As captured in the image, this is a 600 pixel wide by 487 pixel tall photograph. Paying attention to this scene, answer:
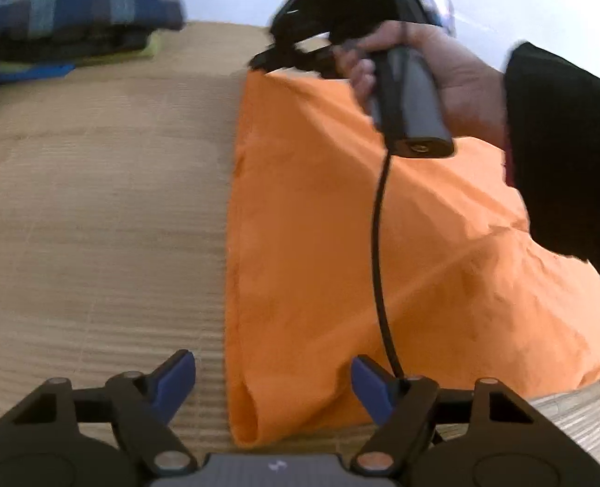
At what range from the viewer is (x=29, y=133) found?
261 mm

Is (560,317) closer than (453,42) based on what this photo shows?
No

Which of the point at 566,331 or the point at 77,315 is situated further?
the point at 566,331

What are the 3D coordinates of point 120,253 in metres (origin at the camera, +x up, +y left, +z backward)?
(-0.005, 0.114, -0.202)

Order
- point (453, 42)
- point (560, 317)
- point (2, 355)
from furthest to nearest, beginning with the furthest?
1. point (560, 317)
2. point (453, 42)
3. point (2, 355)

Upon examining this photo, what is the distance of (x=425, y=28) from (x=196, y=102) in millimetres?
248

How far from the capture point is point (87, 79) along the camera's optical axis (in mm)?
350

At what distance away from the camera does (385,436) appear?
0.207 feet

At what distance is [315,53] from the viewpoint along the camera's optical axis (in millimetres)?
315

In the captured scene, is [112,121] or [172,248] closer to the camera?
[172,248]

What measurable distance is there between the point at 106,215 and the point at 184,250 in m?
0.067

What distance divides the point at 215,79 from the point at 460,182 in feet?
1.031

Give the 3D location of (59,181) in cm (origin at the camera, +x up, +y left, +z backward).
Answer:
(5.5, 19.2, -22.9)

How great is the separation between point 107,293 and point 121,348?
0.123 ft

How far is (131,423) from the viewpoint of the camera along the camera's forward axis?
0.062 meters

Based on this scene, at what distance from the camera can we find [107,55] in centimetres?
38.1

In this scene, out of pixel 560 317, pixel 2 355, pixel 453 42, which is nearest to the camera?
pixel 2 355

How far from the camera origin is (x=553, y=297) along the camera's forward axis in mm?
279

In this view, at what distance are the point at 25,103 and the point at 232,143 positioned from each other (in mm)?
273

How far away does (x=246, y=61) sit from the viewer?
0.459 meters

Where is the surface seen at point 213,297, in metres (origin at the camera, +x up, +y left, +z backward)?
(-0.032, 0.051, -0.200)

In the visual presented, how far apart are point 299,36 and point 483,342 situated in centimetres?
29.9

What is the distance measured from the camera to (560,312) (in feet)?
0.879
